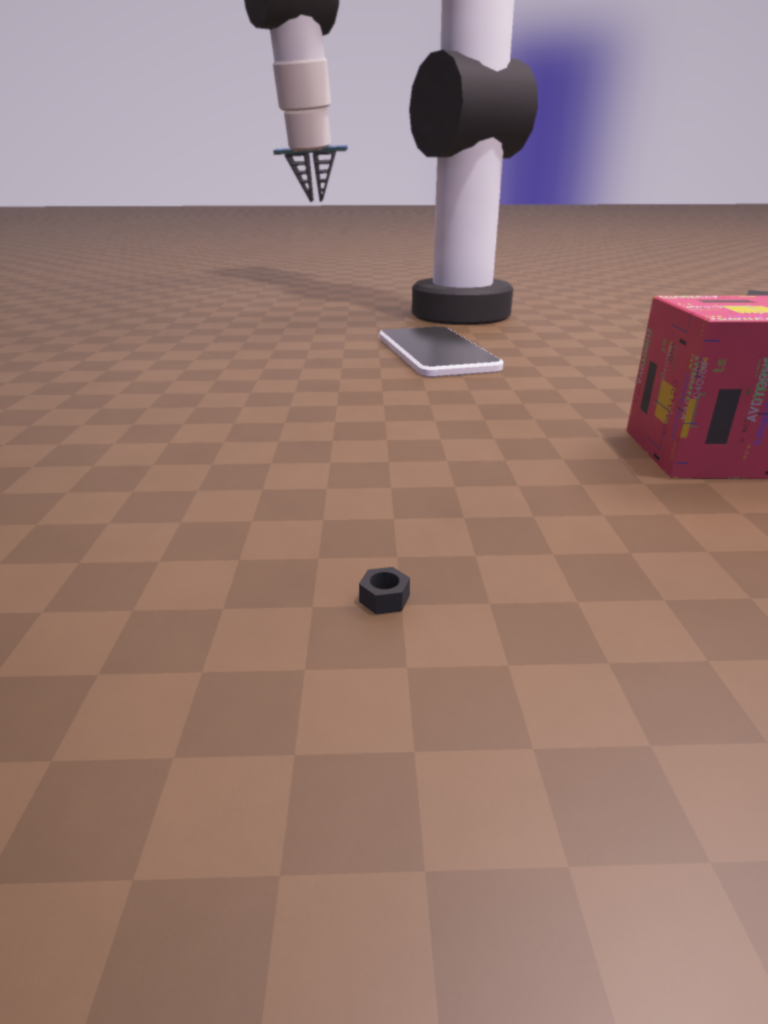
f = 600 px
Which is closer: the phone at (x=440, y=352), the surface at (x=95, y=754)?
surface at (x=95, y=754)
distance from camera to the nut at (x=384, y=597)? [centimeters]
20.7
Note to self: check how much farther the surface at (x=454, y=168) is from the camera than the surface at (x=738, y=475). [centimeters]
28.8
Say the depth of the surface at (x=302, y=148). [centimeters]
82.5
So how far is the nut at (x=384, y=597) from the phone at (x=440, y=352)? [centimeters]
34.0
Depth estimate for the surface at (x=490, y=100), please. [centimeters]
55.2
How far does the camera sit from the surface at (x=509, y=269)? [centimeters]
105.1
